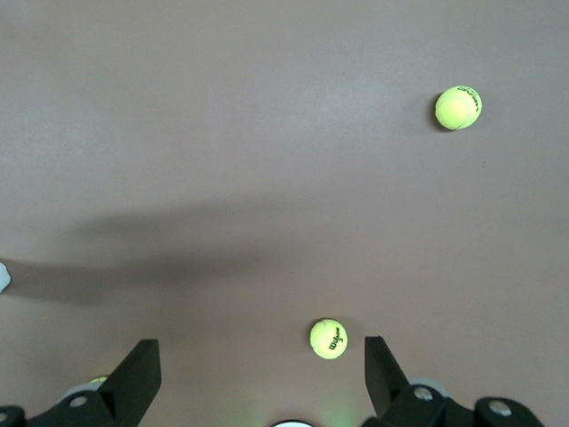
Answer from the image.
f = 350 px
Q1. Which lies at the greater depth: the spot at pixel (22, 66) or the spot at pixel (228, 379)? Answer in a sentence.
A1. Of the two, the spot at pixel (22, 66) and the spot at pixel (228, 379), the farther is the spot at pixel (228, 379).

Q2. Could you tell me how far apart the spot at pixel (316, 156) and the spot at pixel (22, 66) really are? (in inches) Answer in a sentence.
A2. The 3D distance between the spot at pixel (316, 156) and the spot at pixel (22, 66) comes to 20.6 inches.

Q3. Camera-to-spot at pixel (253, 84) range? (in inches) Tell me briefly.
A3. The depth of the spot at pixel (253, 84) is 23.0 inches.

